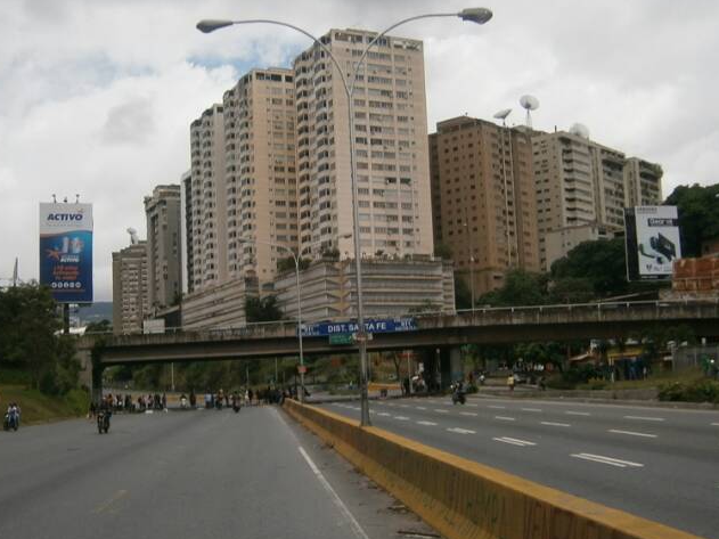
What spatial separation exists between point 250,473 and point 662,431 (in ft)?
35.9

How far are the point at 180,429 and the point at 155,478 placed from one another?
71.0 ft

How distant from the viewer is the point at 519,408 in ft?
138

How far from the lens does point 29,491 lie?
50.6 ft

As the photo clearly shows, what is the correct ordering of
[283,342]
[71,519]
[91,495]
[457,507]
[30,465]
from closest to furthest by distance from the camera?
[457,507] → [71,519] → [91,495] → [30,465] → [283,342]

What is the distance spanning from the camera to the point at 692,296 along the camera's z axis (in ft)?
218

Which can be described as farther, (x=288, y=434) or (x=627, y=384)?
(x=627, y=384)

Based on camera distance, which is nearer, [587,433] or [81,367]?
[587,433]

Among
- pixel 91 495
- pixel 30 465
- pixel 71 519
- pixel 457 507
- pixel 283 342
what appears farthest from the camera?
pixel 283 342

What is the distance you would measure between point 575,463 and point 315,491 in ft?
16.3

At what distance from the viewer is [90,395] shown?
257ft

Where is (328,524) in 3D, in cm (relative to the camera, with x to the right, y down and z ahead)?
(-37, 305, 1107)

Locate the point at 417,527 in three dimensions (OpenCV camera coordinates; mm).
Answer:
(675, 3005, 10839)

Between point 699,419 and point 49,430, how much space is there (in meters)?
29.8

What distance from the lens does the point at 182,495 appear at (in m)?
14.4

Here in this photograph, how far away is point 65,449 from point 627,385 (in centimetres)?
3600

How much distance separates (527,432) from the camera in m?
25.4

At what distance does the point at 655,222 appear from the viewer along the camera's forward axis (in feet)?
190

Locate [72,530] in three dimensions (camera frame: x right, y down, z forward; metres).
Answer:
(-3.39, 3.08, 10.84)

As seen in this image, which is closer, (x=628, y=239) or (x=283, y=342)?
(x=628, y=239)

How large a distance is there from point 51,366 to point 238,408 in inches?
802

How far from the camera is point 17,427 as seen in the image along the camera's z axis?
4478 cm

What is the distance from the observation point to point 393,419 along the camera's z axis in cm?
3771
